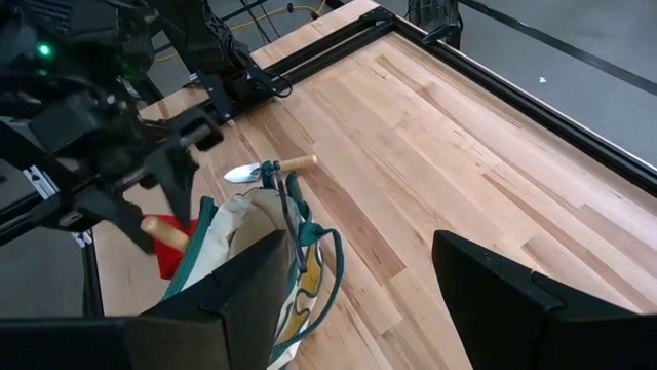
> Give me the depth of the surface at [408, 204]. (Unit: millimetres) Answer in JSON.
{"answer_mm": 498}
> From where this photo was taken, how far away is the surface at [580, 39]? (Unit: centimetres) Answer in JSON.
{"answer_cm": 191.8}
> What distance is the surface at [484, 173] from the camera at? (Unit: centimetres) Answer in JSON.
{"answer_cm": 50.2}
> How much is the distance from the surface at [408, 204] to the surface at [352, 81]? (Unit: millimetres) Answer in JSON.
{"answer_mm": 310}
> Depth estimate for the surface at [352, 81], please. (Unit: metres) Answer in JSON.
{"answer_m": 0.680}
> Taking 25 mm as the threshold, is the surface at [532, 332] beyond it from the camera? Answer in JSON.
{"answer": true}
